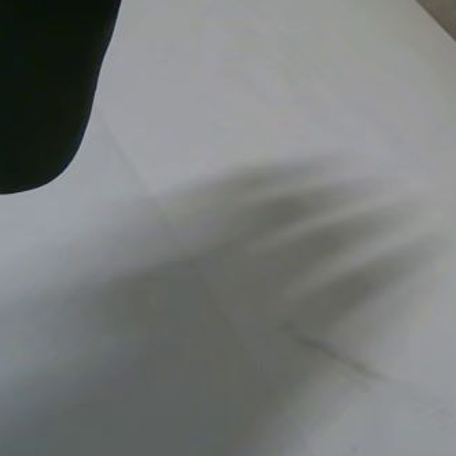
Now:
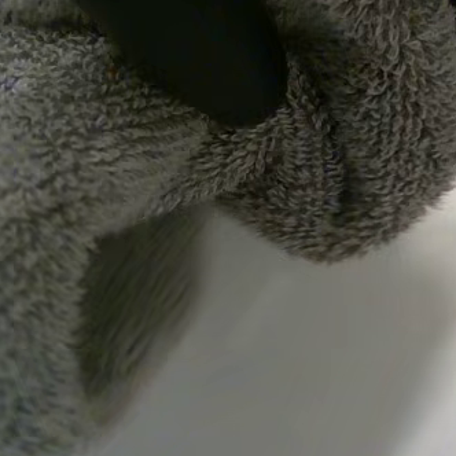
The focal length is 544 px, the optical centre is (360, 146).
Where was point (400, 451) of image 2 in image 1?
out of view
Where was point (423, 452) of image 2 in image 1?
out of view
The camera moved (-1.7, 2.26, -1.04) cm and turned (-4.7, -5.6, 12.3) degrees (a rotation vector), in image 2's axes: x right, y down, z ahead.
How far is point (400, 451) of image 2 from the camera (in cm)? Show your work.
Match in image 1: out of view, so can't triangulate
Depth by eye ~ 17.0 cm
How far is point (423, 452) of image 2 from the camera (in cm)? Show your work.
Match in image 1: out of view, so can't triangulate
Depth by eye ~ 17.1 cm
